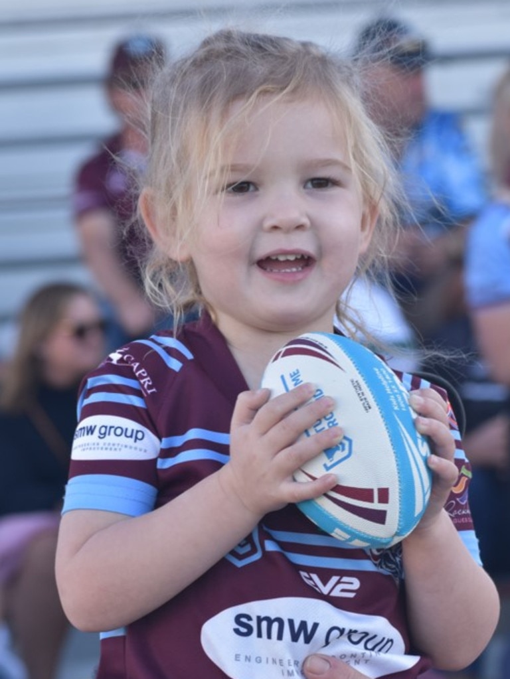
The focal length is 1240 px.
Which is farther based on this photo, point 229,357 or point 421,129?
point 421,129

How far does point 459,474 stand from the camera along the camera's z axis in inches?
78.5

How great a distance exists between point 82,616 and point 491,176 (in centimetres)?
335

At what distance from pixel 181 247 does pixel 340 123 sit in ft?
1.07

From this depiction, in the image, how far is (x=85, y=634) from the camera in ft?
17.1

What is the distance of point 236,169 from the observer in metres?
1.89

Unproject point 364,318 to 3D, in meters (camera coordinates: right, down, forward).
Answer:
(0.21, -0.04, 2.39)

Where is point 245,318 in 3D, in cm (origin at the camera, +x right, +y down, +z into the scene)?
(-2, -3, 196)

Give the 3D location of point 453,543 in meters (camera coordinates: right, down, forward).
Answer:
(0.30, 0.31, 1.86)

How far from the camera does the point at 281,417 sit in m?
1.69

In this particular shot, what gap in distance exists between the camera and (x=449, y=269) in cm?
494

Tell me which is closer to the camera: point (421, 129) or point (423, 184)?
point (423, 184)

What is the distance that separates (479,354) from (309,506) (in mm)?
2783

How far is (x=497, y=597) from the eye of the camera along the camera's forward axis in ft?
6.47

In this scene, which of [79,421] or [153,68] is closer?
[79,421]

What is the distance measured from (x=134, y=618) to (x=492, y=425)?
8.96 feet

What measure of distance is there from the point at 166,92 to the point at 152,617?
2.80 ft

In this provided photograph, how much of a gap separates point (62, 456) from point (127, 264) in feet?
3.37

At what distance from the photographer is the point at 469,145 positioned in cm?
530

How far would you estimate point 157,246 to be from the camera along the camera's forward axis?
2.13 metres

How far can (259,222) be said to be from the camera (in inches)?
73.8

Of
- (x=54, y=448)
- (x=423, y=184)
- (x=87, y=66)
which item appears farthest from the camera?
(x=87, y=66)

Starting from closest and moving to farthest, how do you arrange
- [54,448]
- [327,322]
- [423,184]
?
[327,322] < [423,184] < [54,448]
